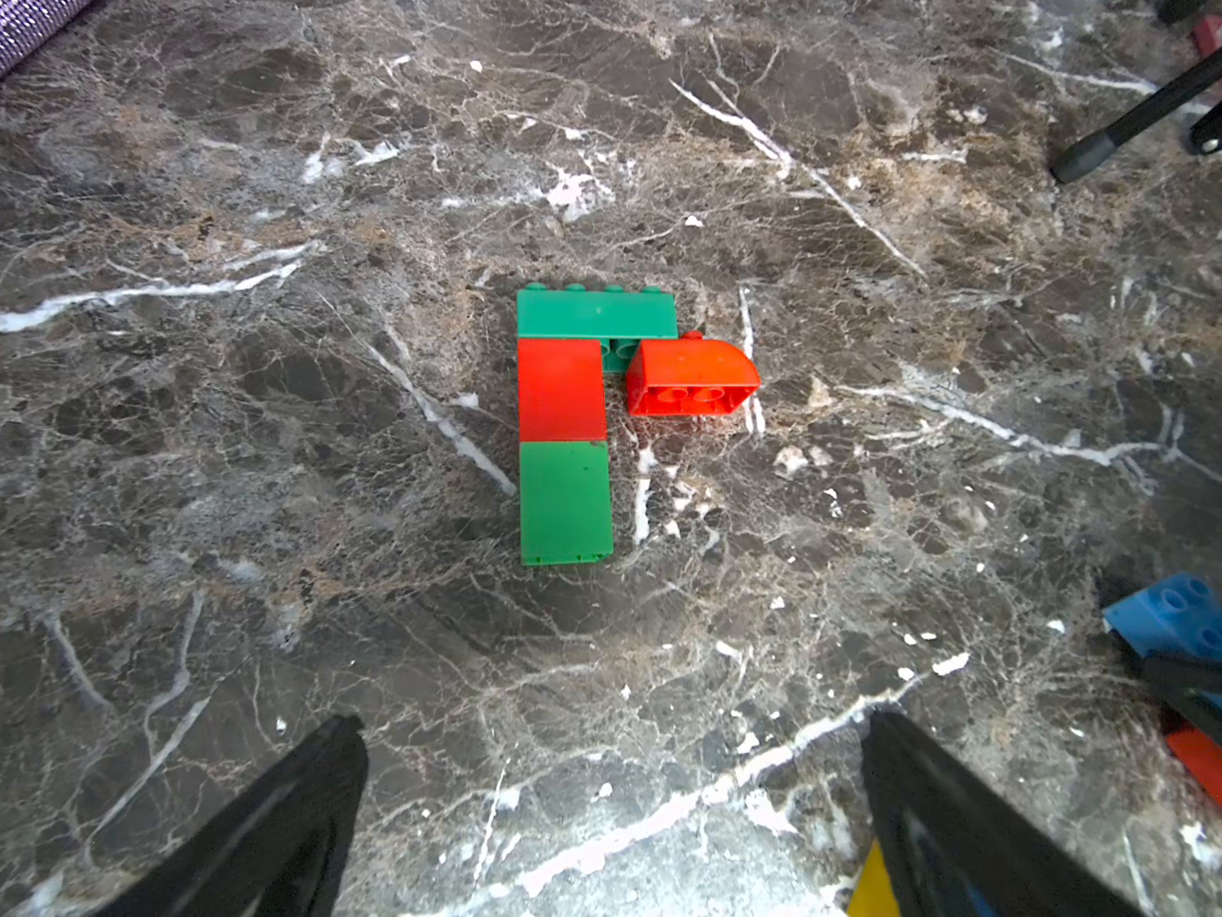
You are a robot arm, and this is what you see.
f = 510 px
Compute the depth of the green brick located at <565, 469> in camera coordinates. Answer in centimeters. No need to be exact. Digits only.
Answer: 18
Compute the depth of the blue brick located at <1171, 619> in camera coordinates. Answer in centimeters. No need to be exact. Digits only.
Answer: 21
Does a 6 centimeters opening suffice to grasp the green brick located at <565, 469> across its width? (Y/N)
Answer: Y
